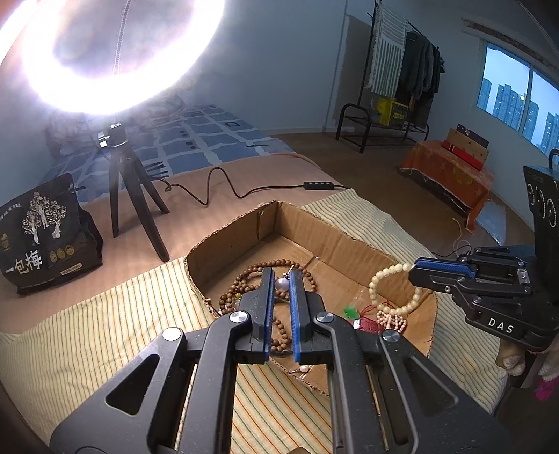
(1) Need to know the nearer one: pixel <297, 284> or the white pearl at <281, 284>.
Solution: pixel <297, 284>
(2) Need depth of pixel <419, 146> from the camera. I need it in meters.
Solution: 1.258 m
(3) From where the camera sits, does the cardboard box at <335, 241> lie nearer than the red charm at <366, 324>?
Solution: nope
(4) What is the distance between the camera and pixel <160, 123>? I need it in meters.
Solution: 0.835 m
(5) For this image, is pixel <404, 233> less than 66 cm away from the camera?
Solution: yep
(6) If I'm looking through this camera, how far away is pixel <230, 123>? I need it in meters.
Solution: 0.901 m
